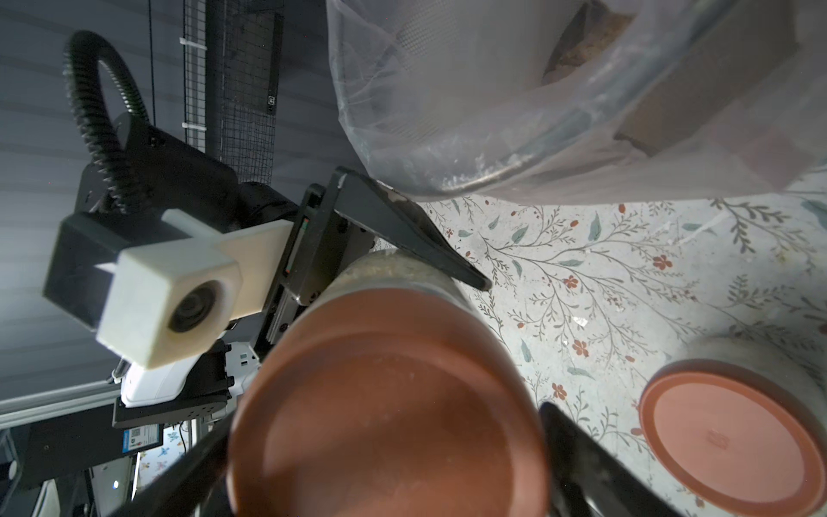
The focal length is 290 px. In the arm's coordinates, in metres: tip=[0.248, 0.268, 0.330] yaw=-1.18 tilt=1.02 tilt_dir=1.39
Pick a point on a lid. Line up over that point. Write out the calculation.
Lid: at (389, 421)
Spot straight below the gripper: (402, 419)
Offset right in the picture: about 0.021 m (measured parallel to the ground, though from here the point appears left of the landing spot)
Offset up in the picture: about 0.014 m
Picture right, in the arm's axes = (cos(yaw), sin(yaw)) = (cos(-1.18), sin(-1.18)) = (0.381, -0.925)
Picture up, in the arm's axes = (-sin(yaw), cos(yaw)) = (0.925, 0.381)
Move = offset right * picture right + offset up * picture up = 0.021 * (0.381, -0.925) + 0.014 * (0.925, 0.381) = (0.021, -0.014) m
New position = tip + move = (0.248, 0.268) + (0.021, -0.014) = (0.269, 0.254) m
Distance to move = sqrt(0.021^2 + (-0.014)^2) = 0.025 m
Lined up before the move (within 0.02 m)? 0.025 >= 0.02, so no
